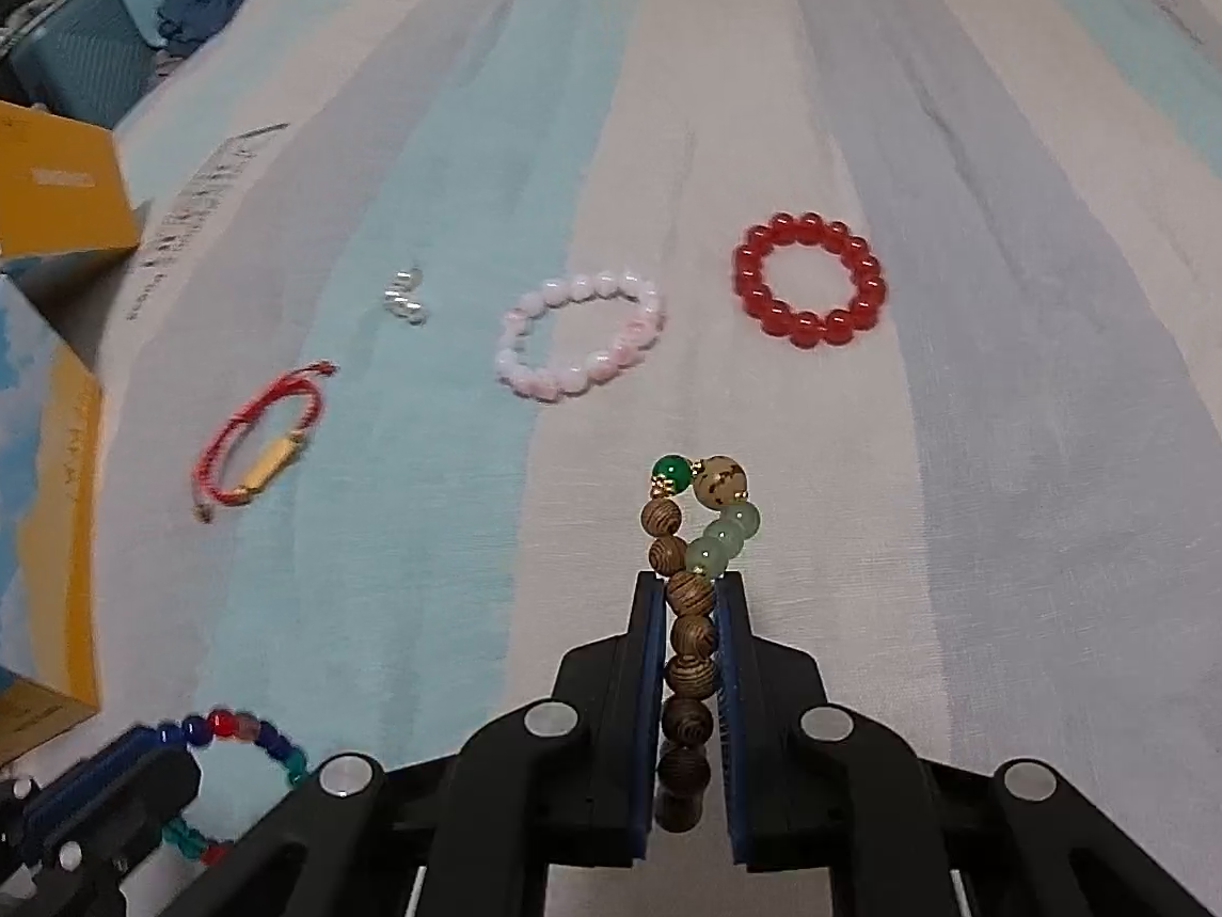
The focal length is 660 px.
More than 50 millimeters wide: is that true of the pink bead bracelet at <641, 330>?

Yep

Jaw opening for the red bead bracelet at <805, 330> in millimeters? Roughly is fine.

67 millimeters or so.

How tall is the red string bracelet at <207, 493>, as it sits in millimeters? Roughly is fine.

It stands 17 millimeters high.

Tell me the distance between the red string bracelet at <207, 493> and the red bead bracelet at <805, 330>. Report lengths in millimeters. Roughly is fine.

It's about 287 millimeters.

